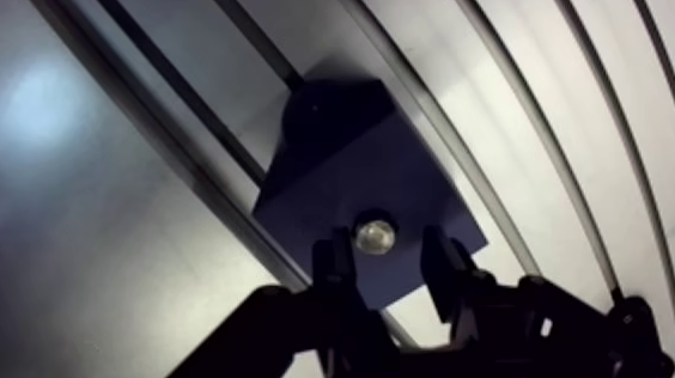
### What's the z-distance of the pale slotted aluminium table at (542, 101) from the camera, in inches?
It's about 9.4 inches away.

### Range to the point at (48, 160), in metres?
The point at (48, 160) sits about 0.240 metres away.

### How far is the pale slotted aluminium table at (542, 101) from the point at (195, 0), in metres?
It's about 0.197 metres.

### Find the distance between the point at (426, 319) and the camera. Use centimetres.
Around 29.8 centimetres.

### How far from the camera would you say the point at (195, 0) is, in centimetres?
21.8 centimetres.

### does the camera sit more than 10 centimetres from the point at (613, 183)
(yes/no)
Yes.

